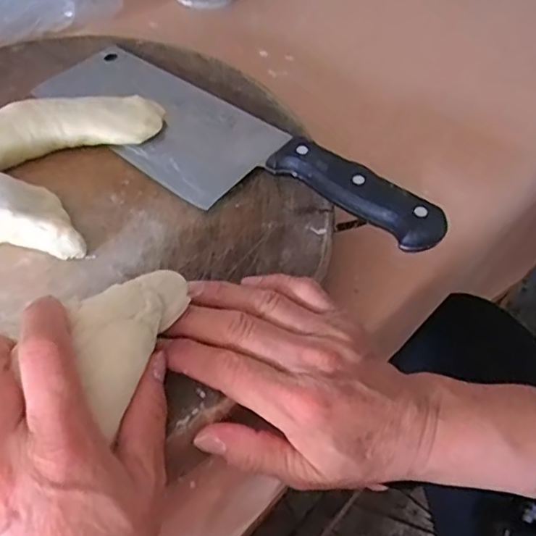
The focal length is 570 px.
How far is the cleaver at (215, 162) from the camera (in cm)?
36.1
